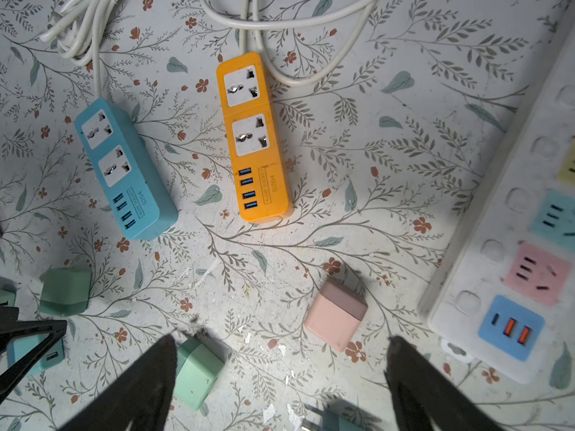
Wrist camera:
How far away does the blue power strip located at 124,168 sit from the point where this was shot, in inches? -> About 10.3 in
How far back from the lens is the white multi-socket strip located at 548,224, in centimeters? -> About 18.6 cm
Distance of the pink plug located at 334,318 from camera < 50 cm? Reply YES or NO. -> YES
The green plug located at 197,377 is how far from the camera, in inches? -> About 9.0 in
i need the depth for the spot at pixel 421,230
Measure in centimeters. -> About 22.9 cm
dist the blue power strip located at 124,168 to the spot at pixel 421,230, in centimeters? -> About 31.1 cm
